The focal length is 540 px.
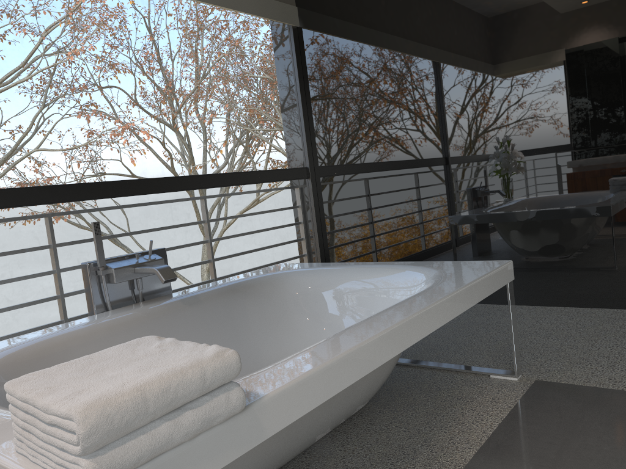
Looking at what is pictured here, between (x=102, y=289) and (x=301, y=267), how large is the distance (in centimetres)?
100

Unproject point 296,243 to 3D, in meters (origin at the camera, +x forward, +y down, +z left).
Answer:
(6.21, 0.17, 0.19)

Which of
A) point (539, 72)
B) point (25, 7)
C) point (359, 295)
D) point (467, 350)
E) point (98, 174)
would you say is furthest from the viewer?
point (98, 174)

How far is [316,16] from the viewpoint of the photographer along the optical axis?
415 cm

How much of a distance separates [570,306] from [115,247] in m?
3.31

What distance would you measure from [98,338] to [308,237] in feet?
21.4

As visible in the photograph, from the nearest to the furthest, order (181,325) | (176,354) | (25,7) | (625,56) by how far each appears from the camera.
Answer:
(176,354) < (181,325) < (625,56) < (25,7)

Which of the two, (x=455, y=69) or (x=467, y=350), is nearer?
(x=467, y=350)

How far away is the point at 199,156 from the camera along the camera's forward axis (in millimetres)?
5163

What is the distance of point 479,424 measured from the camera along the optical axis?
1943 millimetres

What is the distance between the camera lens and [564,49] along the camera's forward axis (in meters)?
3.14

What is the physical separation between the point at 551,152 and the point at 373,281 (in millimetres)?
1526

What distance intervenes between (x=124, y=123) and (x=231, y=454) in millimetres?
15989

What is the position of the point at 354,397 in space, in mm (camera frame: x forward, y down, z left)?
(1867, 582, -142)

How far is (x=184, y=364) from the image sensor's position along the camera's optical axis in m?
0.95

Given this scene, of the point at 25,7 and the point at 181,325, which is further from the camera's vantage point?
the point at 25,7

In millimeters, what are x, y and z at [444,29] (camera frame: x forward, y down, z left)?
(3553, -1309, -860)

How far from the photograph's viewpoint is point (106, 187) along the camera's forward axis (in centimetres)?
293

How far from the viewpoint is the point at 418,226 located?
386 centimetres

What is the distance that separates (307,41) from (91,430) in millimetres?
3875

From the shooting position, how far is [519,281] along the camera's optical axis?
3.47 meters

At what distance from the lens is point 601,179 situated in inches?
122

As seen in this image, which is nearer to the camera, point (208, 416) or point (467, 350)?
point (208, 416)
